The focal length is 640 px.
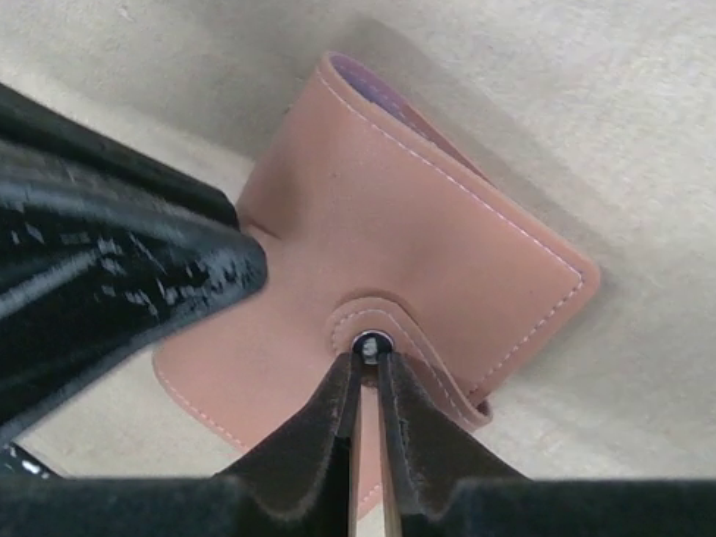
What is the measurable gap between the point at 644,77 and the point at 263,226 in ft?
0.279

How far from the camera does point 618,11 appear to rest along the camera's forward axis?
0.394 feet

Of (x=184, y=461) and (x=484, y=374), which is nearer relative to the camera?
(x=484, y=374)

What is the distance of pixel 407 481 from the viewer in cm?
7.4

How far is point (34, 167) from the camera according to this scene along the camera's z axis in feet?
0.299

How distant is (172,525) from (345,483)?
0.044 m

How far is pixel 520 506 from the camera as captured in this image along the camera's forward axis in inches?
1.27

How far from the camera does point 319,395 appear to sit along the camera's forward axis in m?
0.113

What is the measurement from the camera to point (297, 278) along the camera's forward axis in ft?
0.489

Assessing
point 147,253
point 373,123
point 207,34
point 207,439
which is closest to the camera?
point 147,253

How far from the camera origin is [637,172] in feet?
0.420

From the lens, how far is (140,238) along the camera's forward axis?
0.349 feet

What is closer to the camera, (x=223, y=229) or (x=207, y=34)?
(x=223, y=229)

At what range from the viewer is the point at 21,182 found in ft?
0.288

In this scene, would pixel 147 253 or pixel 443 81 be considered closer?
pixel 147 253

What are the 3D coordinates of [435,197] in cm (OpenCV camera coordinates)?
(1.6, -1.4, 13.0)

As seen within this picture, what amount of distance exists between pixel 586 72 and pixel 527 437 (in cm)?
8.9

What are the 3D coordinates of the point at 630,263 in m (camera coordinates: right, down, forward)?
(0.058, -0.001, 0.135)

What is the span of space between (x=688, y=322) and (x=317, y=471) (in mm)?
95

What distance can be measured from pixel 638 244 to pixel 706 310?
0.066 ft

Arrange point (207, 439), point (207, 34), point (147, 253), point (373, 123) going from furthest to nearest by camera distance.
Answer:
point (207, 439), point (207, 34), point (373, 123), point (147, 253)

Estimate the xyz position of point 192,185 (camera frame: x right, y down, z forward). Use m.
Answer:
(-0.033, -0.016, 0.128)

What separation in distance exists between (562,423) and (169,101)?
0.424 feet
